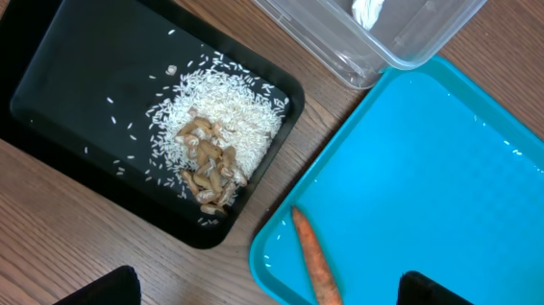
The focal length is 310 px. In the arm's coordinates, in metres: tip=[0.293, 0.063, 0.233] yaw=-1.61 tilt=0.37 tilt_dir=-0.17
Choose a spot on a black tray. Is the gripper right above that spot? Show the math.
Black tray: pixel (75, 51)
Going straight down, the gripper lands at: (258, 186)
Gap right in the image: about -0.184 m
Gap up in the image: about 0.134 m
Image right, in the arm's axes = (cos(yaw), sin(yaw)) = (cos(-1.61), sin(-1.61)) = (-0.039, -0.999)
Image up, in the arm's axes = (-sin(yaw), cos(yaw)) = (0.999, -0.039)
Move = gap right * image right + gap up * image up = -0.184 * (-0.039, -0.999) + 0.134 * (0.999, -0.039) = (0.141, 0.179) m
Target = tip + move = (0.293, 0.063) + (0.141, 0.179) = (0.434, 0.242) m
Length of the move = sqrt(0.141^2 + 0.179^2) = 0.228 m
Lined up (within 0.02 m)? 0.228 >= 0.02, so no
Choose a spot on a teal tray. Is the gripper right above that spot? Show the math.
Teal tray: pixel (434, 192)
Going straight down, the gripper lands at: (258, 186)
Gap right in the image: about 0.193 m
Gap up in the image: about -0.007 m
Image right, in the arm's axes = (cos(yaw), sin(yaw)) = (cos(-1.61), sin(-1.61)) = (-0.039, -0.999)
Image up, in the arm's axes = (-sin(yaw), cos(yaw)) = (0.999, -0.039)
Move = gap right * image right + gap up * image up = 0.193 * (-0.039, -0.999) + (-0.007) * (0.999, -0.039) = (-0.015, -0.193) m
Target = tip + move = (0.293, 0.063) + (-0.015, -0.193) = (0.278, -0.130) m
Length of the move = sqrt((-0.015)^2 + (-0.193)^2) = 0.194 m
Lined up (within 0.02 m)? 0.194 >= 0.02, so no
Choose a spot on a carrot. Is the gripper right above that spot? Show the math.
Carrot: pixel (321, 277)
Going straight down, the gripper lands at: (258, 186)
Gap right in the image: about 0.066 m
Gap up in the image: about -0.093 m
Image right, in the arm's axes = (cos(yaw), sin(yaw)) = (cos(-1.61), sin(-1.61)) = (-0.039, -0.999)
Image up, in the arm's axes = (-sin(yaw), cos(yaw)) = (0.999, -0.039)
Move = gap right * image right + gap up * image up = 0.066 * (-0.039, -0.999) + (-0.093) * (0.999, -0.039) = (-0.095, -0.062) m
Target = tip + move = (0.293, 0.063) + (-0.095, -0.062) = (0.198, 0.001) m
Length of the move = sqrt((-0.095)^2 + (-0.062)^2) = 0.113 m
Lined up (within 0.02 m)? 0.113 >= 0.02, so no
